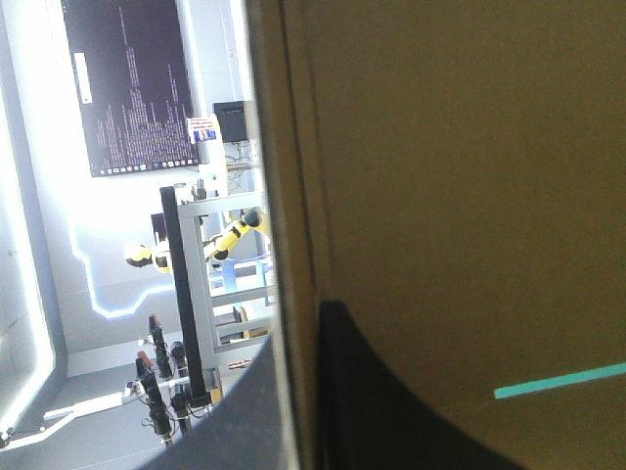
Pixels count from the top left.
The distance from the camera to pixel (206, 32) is 434.6 cm.
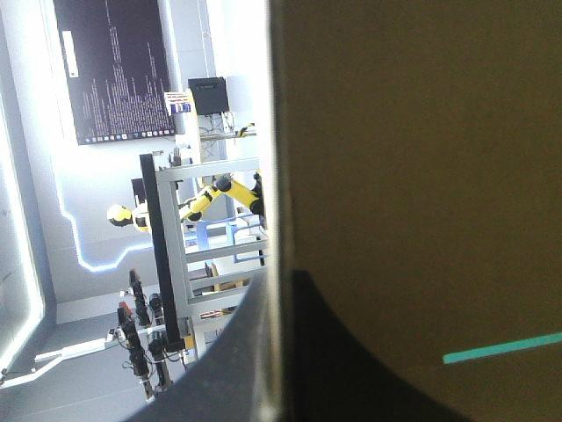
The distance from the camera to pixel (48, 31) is 410.2 cm.
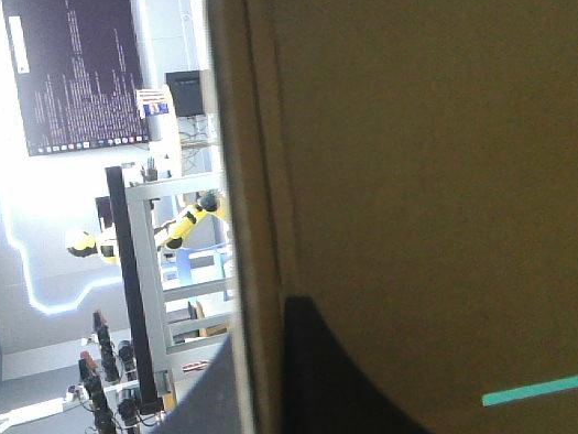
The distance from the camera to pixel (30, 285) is 440.5 cm.
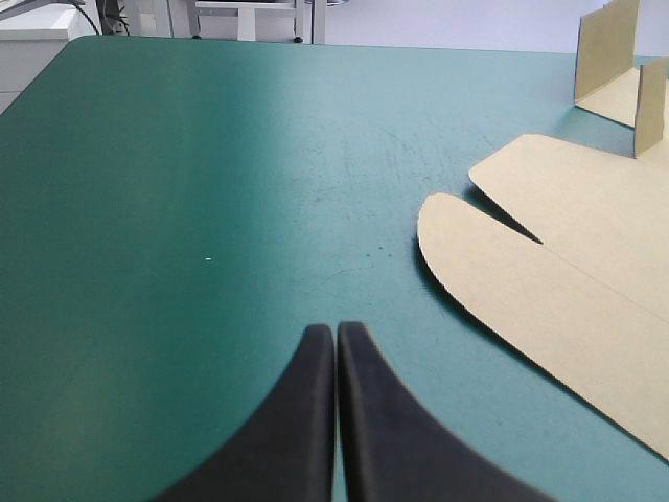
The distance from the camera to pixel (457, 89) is 64.9 cm.
